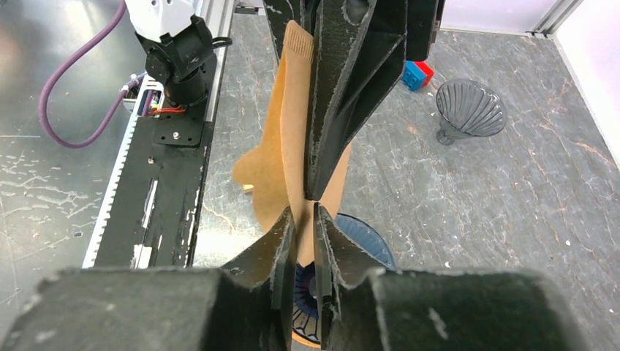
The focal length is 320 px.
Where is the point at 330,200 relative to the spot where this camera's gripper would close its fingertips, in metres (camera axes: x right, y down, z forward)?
(0.013, -0.004, 0.020)

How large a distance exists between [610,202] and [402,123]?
36.2 centimetres

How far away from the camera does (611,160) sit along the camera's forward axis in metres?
0.56

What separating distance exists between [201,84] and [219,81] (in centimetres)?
6.2

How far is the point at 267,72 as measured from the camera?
0.57 meters

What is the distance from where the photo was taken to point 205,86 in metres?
0.52

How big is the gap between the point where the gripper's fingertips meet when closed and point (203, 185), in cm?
35.2

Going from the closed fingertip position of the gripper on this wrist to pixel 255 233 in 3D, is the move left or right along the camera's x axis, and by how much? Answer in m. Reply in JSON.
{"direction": "left", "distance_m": 0.072}

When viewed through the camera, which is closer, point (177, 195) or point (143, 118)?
point (177, 195)

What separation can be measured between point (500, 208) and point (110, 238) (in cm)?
56.9

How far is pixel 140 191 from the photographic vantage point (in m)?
0.45

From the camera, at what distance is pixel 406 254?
44.6cm

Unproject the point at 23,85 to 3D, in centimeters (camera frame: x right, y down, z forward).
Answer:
(-46.2, -14.7, 50.8)

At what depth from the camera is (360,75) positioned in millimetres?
132

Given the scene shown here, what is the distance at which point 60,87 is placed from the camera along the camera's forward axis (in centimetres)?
51.6

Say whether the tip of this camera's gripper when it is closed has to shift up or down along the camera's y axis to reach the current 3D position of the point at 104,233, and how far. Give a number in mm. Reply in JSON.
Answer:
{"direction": "down", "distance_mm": 59}

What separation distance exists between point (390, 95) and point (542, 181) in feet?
0.96

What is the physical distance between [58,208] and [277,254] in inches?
18.64

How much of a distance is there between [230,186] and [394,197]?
0.25 m

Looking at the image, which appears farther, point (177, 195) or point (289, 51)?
point (177, 195)

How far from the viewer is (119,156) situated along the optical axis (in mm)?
468

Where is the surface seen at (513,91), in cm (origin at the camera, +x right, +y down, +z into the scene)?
(40.0, -16.5, 61.2)

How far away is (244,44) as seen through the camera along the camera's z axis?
0.60 metres

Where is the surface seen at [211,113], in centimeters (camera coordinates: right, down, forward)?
(-16.0, -10.4, 52.1)

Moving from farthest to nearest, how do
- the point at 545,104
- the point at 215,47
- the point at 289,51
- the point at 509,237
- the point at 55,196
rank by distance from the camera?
the point at 545,104
the point at 215,47
the point at 509,237
the point at 55,196
the point at 289,51

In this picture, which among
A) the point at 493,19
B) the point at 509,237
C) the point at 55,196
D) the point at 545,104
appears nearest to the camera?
the point at 55,196
